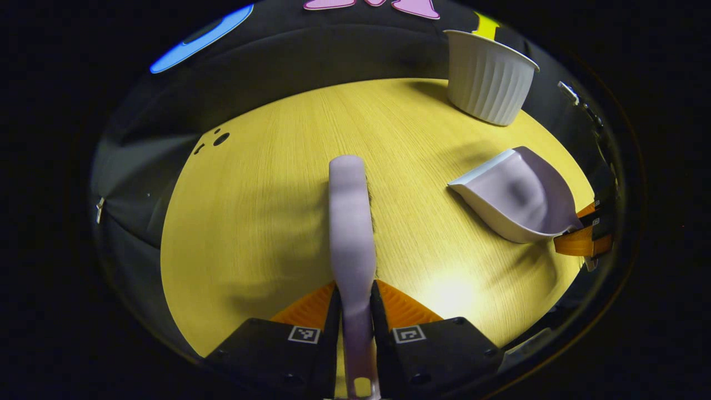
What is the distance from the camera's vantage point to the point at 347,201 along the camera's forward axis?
0.129m

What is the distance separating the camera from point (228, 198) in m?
0.219

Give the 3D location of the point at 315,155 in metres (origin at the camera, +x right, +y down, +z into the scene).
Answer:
(-0.053, -0.075, 0.233)

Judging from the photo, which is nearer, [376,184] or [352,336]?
[352,336]

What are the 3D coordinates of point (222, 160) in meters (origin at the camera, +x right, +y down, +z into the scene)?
(-0.256, -0.096, 0.266)

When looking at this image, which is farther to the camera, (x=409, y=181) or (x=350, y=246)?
(x=409, y=181)

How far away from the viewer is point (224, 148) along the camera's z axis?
0.936ft

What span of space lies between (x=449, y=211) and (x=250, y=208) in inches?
9.52

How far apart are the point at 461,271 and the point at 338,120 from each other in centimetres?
30.0

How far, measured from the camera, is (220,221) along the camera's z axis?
0.659 feet

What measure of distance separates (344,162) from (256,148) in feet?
0.702

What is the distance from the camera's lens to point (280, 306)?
14.3cm

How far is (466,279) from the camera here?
0.136 meters

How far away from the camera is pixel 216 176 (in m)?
0.247

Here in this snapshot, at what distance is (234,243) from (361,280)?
17.5cm

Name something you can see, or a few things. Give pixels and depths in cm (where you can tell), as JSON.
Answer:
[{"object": "dustpan", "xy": [517, 195]}, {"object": "yellow wooden desktop", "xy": [250, 221], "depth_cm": 19.6}, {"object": "bin", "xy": [489, 77]}, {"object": "small broom", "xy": [350, 221], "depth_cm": 12.2}]

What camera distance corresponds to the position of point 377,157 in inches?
8.68

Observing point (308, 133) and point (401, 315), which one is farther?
point (308, 133)
